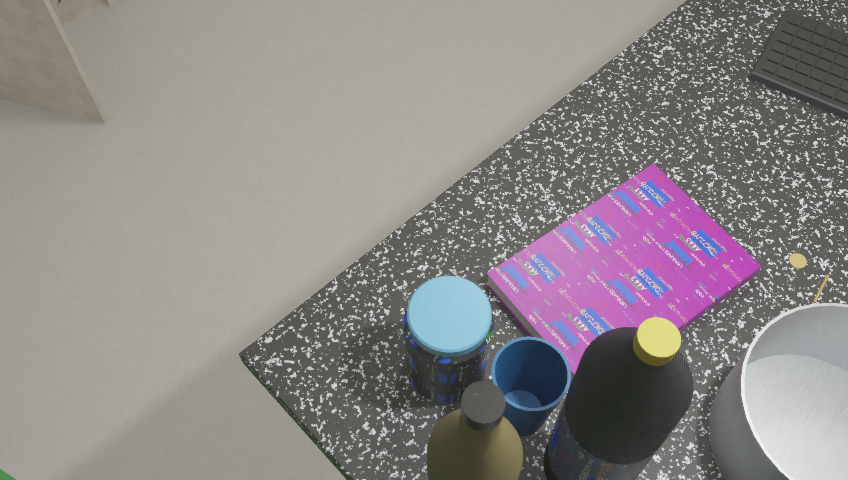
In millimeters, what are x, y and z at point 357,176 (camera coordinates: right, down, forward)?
(-154, -147, 2041)

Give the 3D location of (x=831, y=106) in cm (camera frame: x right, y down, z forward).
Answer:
(50.6, -16.6, 109.3)

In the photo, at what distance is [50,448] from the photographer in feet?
5.629

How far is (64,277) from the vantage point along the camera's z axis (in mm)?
1907

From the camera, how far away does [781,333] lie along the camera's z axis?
0.881 m

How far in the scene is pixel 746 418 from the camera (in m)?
0.784

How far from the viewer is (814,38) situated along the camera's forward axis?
3.751ft

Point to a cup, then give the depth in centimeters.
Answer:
(530, 381), 89.4 centimeters

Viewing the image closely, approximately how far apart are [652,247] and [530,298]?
0.501 feet

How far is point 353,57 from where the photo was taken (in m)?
2.225

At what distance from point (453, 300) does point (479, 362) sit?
0.222 ft

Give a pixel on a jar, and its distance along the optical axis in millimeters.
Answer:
(447, 337), 804 millimeters

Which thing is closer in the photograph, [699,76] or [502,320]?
[502,320]

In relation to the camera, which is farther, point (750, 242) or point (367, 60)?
point (367, 60)

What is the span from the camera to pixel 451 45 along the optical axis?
224.6cm

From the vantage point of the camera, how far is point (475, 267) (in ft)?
3.252

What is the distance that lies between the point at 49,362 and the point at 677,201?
1360 mm

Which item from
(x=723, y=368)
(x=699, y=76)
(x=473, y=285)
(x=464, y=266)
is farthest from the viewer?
(x=699, y=76)

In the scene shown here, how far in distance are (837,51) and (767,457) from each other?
0.615 metres
